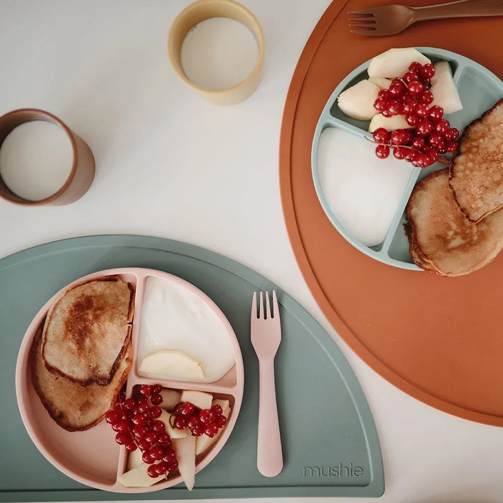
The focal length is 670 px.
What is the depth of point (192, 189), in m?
0.563
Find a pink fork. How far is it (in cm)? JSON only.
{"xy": [267, 388], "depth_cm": 55.0}
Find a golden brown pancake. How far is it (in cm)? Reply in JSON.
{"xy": [73, 394], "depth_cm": 54.2}
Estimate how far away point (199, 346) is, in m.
0.544
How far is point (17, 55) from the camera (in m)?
0.562
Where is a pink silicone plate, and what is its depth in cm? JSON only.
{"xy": [100, 438], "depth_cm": 55.0}
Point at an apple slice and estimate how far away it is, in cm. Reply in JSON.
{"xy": [171, 365], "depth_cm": 54.0}
